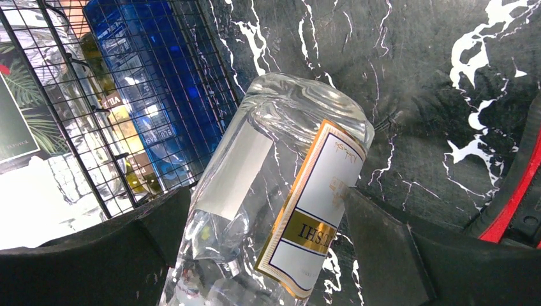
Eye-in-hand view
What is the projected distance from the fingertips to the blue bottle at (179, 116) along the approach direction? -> 0.121 m
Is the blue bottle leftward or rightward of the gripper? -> left
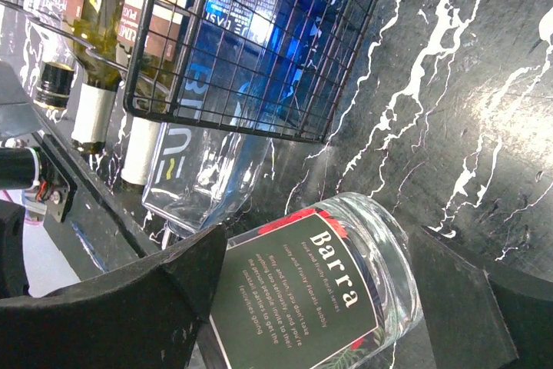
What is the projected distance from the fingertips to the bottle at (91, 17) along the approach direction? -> 0.209 m
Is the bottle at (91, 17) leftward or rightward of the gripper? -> left
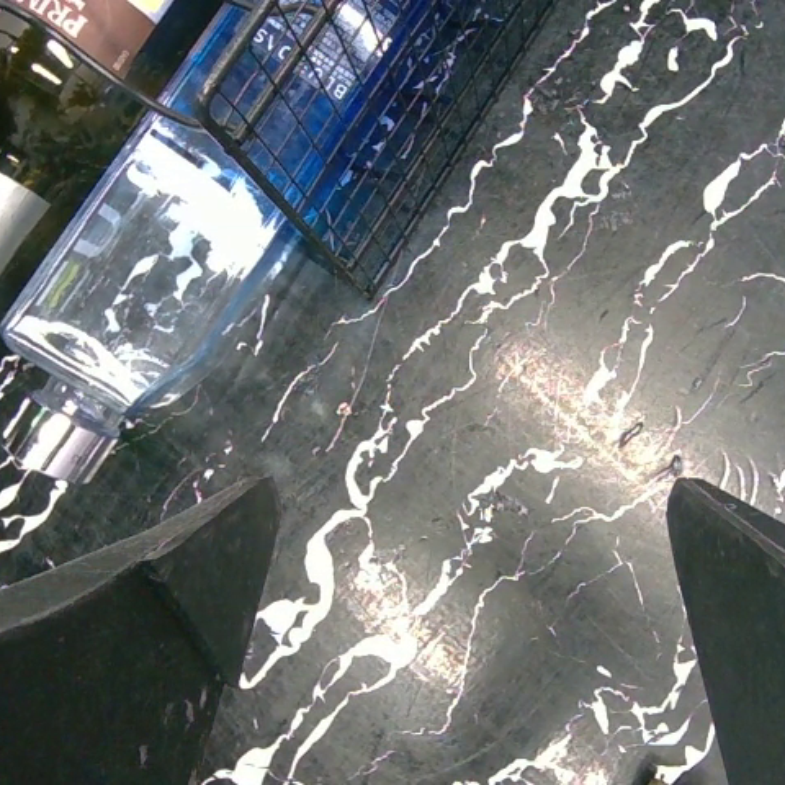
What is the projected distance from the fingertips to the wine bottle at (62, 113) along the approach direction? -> 0.182 m
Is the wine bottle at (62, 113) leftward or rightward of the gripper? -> left
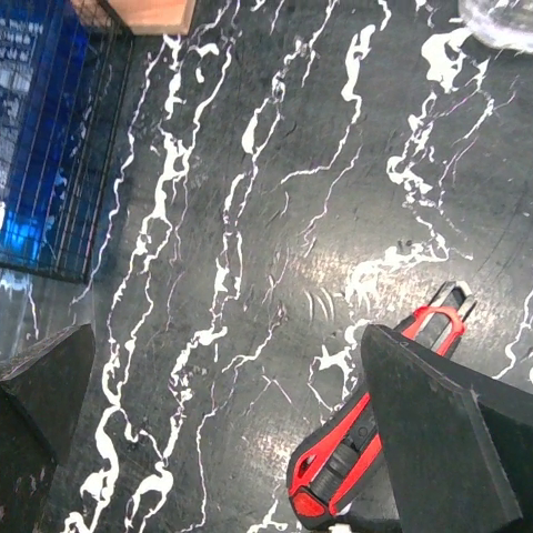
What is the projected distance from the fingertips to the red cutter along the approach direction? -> 0.006 m
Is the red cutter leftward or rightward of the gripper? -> right
